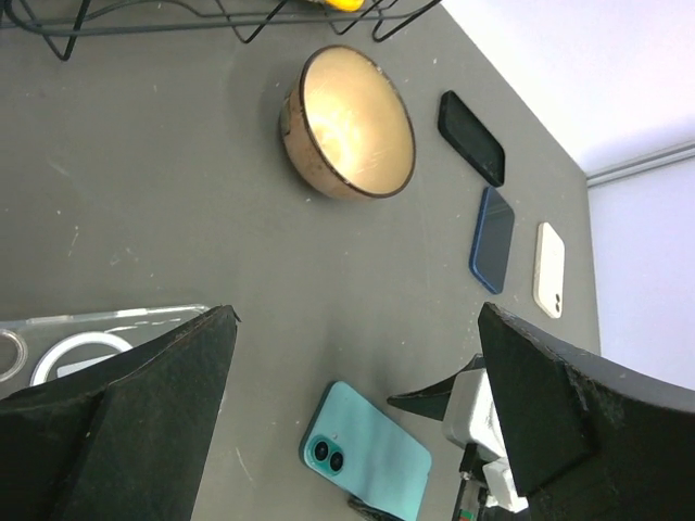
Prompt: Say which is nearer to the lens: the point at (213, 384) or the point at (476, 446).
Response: The point at (213, 384)

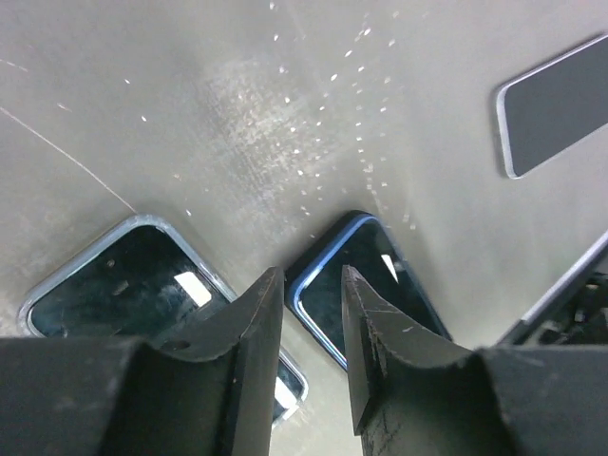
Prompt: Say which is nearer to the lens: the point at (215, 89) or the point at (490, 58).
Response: The point at (215, 89)

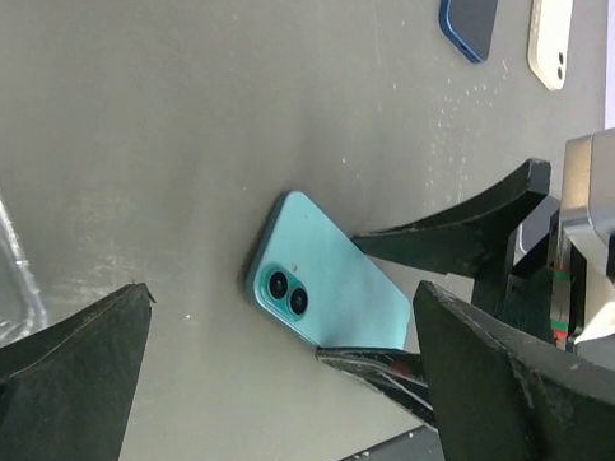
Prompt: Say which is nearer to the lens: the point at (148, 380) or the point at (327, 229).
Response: The point at (148, 380)

